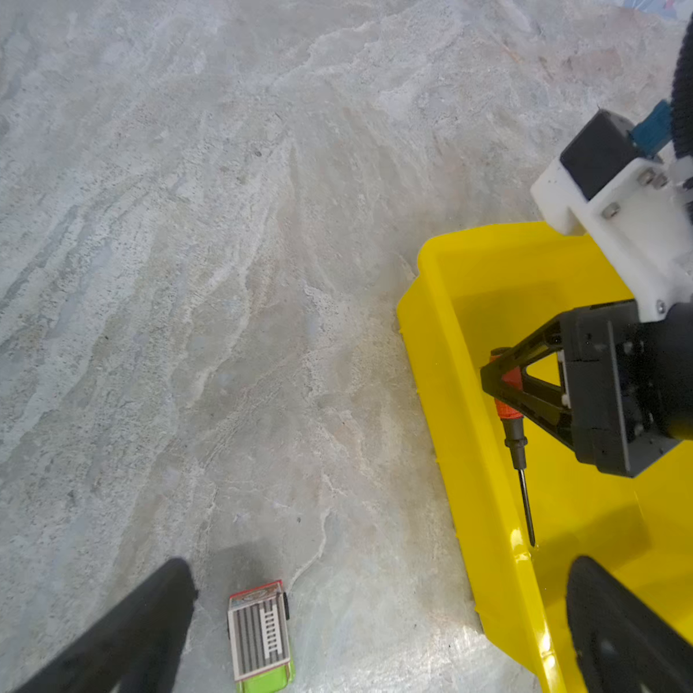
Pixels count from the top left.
- how far left-right is the bright yellow shallow plastic bin near column 664, row 525 relative to the hand
- 21.4 centimetres to the right
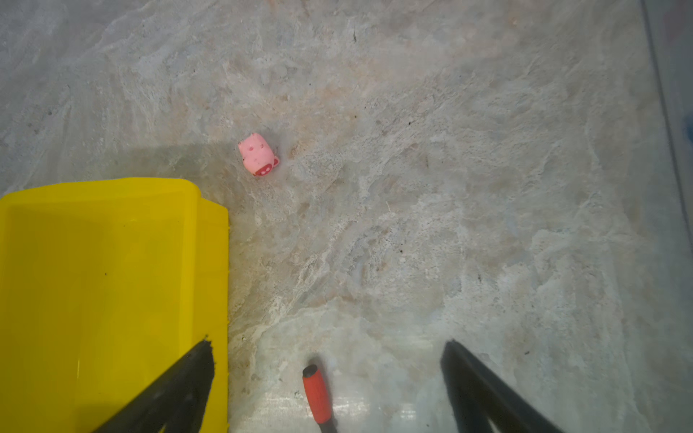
- how far left-right is the pink toy near column 261, row 160 relative to the hand
- 6.5 centimetres to the left
